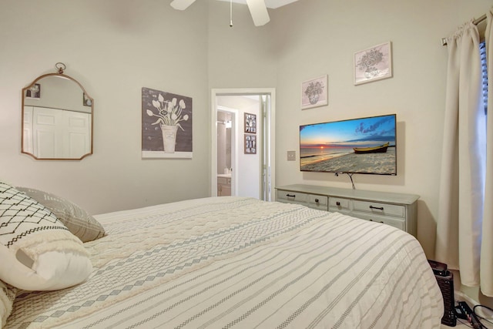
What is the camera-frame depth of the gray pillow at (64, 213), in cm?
94.7
